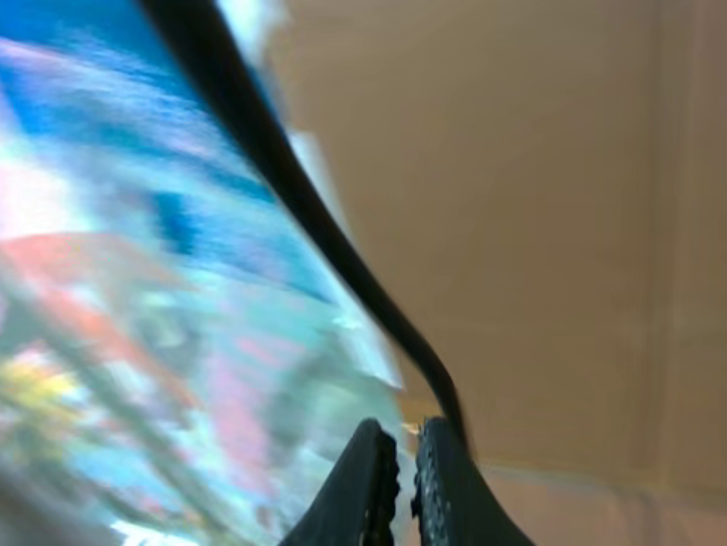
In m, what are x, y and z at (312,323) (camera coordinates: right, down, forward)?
(-0.044, 0.045, 0.443)

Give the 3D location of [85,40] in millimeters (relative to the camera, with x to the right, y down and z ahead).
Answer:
(-187, -158, 347)

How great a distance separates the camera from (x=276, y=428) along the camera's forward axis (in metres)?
0.566

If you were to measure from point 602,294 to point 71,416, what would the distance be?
765 mm

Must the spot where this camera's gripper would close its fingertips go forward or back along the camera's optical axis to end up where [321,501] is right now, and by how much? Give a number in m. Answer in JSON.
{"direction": "back", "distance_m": 0.031}

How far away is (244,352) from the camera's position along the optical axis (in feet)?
1.657

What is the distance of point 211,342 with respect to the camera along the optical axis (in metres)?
0.513

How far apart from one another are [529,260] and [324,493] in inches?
10.64

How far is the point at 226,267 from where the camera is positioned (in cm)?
43.6

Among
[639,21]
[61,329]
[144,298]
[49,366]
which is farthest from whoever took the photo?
[49,366]

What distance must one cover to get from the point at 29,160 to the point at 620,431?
53.7 cm

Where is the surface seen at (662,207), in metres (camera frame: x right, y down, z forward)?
(0.164, -0.036, 0.256)

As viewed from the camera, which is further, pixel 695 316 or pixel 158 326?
pixel 158 326

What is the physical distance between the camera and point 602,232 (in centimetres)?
27.8

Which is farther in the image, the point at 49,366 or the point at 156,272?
the point at 49,366

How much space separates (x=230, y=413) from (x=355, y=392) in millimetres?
182

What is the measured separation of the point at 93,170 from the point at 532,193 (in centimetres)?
35.3

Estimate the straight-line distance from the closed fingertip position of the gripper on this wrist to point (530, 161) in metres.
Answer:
0.223

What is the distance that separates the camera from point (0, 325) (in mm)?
661

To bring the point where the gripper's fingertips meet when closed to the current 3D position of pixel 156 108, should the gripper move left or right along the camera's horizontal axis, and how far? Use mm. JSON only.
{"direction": "left", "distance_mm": 152}

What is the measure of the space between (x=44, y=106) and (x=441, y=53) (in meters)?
0.320

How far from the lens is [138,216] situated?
1.438ft

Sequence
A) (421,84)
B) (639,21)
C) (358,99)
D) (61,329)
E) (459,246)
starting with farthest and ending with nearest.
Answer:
(61,329) → (459,246) → (358,99) → (421,84) → (639,21)

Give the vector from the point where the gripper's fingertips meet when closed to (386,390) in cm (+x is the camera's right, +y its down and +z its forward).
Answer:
(1.5, 7.5, 36.0)

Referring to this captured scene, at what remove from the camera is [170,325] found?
1.705ft

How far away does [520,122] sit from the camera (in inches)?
10.44

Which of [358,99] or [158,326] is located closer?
[358,99]
